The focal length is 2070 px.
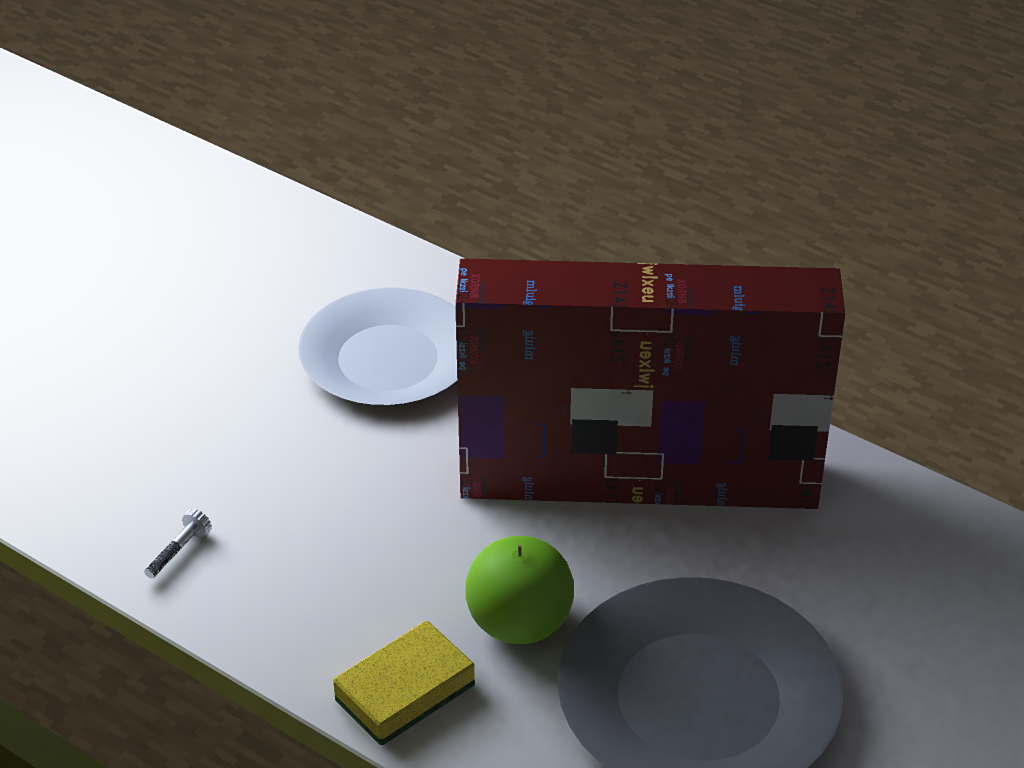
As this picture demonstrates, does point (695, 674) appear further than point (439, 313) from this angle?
No

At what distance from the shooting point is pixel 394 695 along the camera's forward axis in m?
1.503

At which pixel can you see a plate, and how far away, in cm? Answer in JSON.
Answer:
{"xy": [699, 679], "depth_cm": 154.0}

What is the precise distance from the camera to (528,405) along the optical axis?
1.612 m

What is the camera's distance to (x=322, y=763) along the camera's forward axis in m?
2.462

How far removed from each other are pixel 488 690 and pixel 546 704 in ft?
0.147

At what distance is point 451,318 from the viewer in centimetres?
182.8

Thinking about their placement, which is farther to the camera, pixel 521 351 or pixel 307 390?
pixel 307 390

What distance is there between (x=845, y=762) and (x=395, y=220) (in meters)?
1.873

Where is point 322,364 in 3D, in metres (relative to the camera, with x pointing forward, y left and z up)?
(1.789, 0.163, 0.017)

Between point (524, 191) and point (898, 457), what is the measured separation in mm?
1641

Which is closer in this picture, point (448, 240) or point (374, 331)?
point (374, 331)

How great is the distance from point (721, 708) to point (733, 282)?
0.317m

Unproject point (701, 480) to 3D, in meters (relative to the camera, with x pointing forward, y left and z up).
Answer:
(1.659, -0.151, -0.077)

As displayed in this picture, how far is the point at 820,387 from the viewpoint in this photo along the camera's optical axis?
1586 millimetres

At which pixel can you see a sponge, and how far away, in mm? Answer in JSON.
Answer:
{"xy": [404, 682], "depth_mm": 1512}

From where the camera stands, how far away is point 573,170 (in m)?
3.332

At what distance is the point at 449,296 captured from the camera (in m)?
1.874

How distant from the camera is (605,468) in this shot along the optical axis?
1654 millimetres
